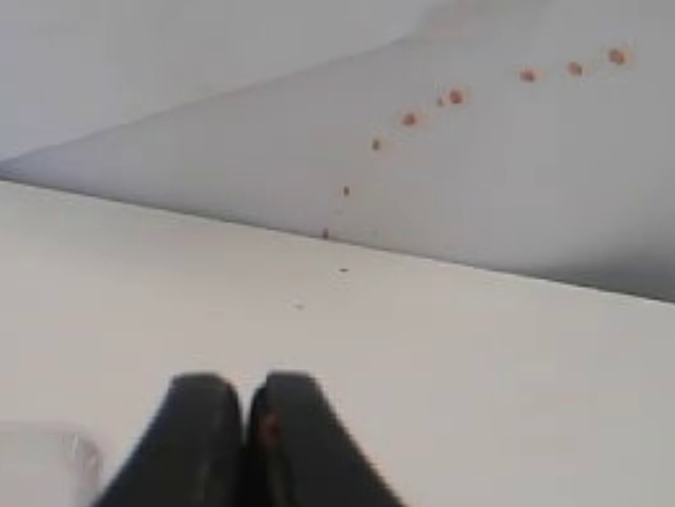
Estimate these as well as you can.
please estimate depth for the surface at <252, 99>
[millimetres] approximately 714 mm
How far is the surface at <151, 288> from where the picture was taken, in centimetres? approximately 66.4 cm
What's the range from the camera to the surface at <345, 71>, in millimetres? approximately 689 mm
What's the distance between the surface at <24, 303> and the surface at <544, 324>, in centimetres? approximately 26.2 cm
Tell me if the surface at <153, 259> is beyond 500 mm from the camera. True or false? true
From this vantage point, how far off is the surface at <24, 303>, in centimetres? approximately 64.0 cm
